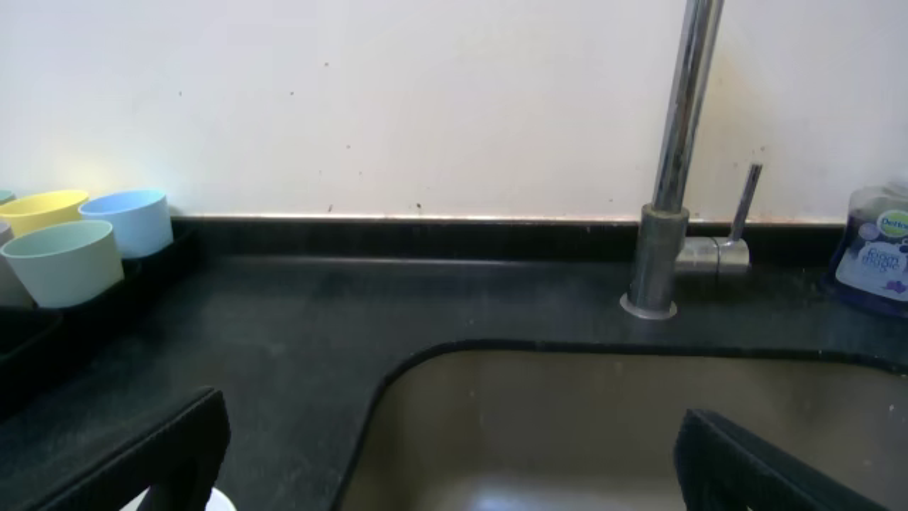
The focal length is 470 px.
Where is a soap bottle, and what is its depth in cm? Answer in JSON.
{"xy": [866, 278], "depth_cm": 41.7}
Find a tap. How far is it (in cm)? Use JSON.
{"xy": [670, 253], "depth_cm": 37.8}
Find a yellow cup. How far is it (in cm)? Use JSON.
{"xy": [36, 212], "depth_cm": 48.4}
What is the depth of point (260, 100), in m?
0.466
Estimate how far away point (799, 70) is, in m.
0.417
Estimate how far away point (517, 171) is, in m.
0.475
